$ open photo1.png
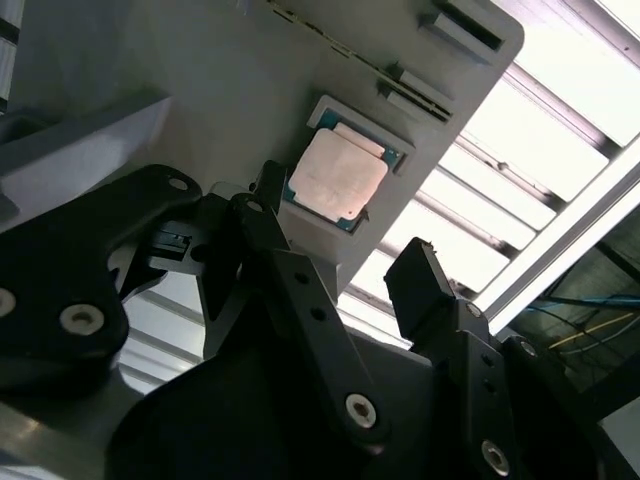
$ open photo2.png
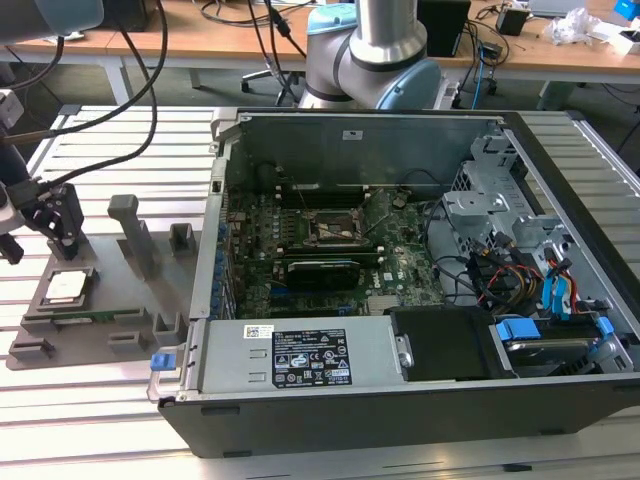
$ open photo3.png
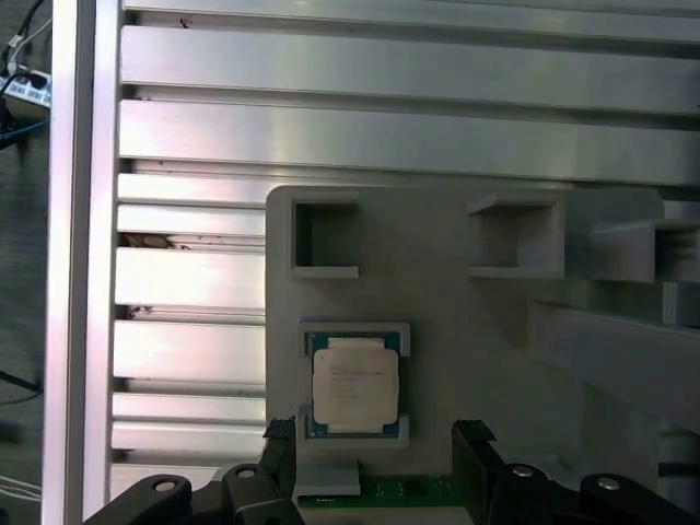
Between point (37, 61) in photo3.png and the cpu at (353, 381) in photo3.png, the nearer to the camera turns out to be the cpu at (353, 381) in photo3.png.
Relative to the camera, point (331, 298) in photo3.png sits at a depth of 23.0 centimeters.
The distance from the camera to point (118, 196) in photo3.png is 23.2 centimeters.
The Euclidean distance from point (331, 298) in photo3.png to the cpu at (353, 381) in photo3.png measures 4.4 centimeters.
